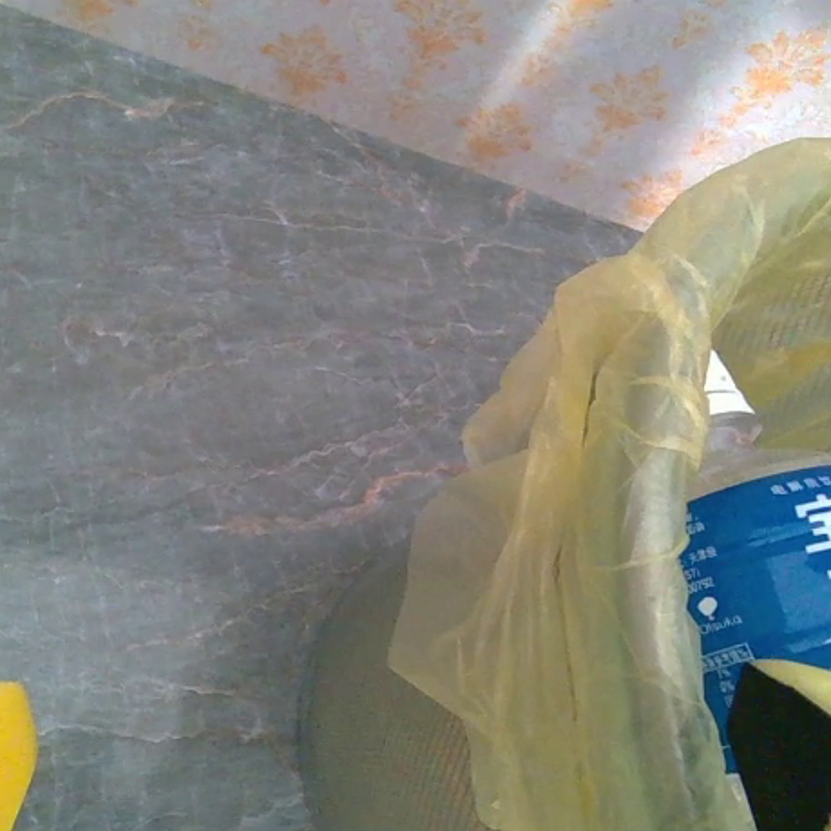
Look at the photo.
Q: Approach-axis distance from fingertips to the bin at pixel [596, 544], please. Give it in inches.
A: 1.1 in
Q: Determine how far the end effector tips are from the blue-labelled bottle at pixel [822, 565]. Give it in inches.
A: 3.3 in
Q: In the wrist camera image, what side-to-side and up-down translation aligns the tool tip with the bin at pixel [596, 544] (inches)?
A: right by 1.4 in / up by 0.2 in
